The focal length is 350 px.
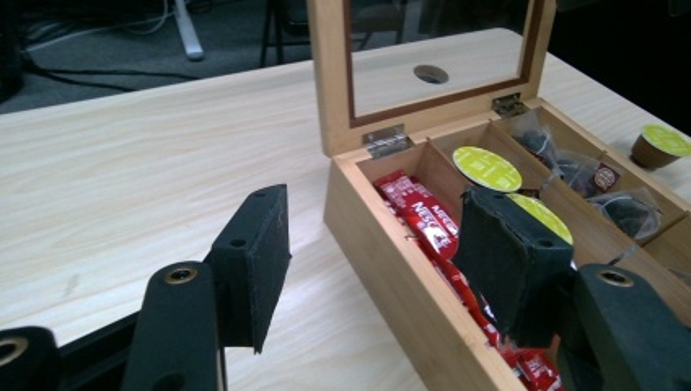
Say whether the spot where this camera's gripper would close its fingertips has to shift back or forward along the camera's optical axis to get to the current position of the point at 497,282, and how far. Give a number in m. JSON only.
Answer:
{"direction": "back", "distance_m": 0.029}

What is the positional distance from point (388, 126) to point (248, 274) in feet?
0.696

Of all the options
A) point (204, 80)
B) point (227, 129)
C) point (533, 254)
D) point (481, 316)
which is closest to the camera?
point (533, 254)

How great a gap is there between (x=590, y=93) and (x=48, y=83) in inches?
68.86

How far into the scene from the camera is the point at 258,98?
1.336 ft

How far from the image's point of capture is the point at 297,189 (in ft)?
1.060

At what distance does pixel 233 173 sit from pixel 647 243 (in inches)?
14.00

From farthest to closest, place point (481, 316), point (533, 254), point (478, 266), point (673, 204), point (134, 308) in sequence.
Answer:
point (673, 204)
point (134, 308)
point (481, 316)
point (478, 266)
point (533, 254)

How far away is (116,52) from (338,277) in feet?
5.788

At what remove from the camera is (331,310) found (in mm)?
254

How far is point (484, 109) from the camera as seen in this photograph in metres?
0.309

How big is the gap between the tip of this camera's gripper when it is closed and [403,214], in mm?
145

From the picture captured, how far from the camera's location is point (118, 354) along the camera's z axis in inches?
2.44

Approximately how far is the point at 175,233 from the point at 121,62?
1592 millimetres

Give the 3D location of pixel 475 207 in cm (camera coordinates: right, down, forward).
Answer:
(3.5, 0.3, 9.3)

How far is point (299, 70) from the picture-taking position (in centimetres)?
45.7

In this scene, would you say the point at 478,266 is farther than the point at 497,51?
No

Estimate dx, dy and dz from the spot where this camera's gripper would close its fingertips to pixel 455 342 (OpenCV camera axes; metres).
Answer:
(0.047, 0.070, 0.069)

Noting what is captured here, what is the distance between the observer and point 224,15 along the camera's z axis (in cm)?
191.2

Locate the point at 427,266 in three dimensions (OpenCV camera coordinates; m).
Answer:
(0.047, 0.041, 0.200)

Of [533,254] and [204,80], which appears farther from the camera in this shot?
[204,80]

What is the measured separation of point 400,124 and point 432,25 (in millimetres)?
76

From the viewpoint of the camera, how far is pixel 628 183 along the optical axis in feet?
0.924

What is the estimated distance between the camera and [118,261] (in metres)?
0.257

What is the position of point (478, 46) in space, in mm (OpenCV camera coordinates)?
(111, -122, 289)

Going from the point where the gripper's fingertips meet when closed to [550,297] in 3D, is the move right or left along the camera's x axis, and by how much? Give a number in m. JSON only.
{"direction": "right", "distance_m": 0.033}
